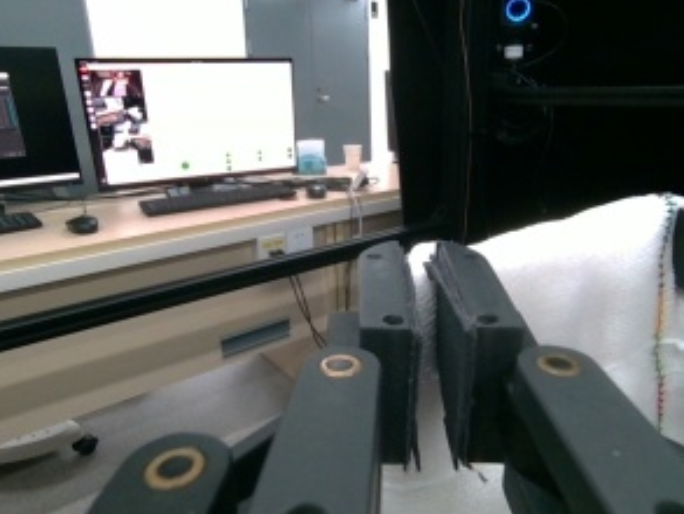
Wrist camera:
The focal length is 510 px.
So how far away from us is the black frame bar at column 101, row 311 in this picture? 86.7 cm
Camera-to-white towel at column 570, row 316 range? 15.2 cm
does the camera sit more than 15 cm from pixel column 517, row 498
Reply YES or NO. NO
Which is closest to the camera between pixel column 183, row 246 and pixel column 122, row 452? pixel column 183, row 246
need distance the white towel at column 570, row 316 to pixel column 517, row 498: 9.2 cm
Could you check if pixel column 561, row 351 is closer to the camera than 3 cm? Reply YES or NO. NO
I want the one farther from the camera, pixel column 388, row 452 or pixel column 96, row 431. pixel column 96, row 431
